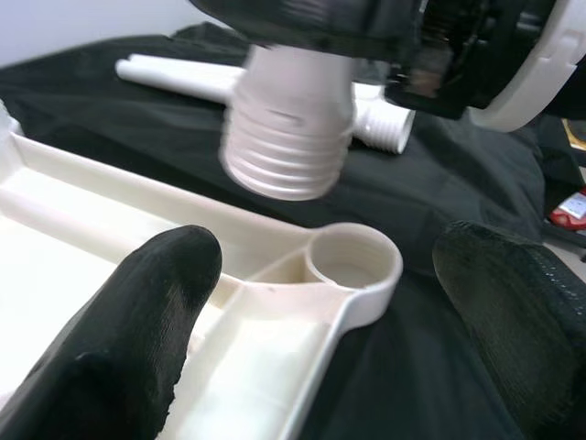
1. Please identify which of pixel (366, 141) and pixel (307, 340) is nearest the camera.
Pixel (307, 340)
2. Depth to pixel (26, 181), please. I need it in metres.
About 0.276 m
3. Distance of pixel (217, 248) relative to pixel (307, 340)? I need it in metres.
About 0.118 m
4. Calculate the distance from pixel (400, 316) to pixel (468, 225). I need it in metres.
About 0.151 m
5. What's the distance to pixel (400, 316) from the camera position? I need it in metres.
About 0.231 m
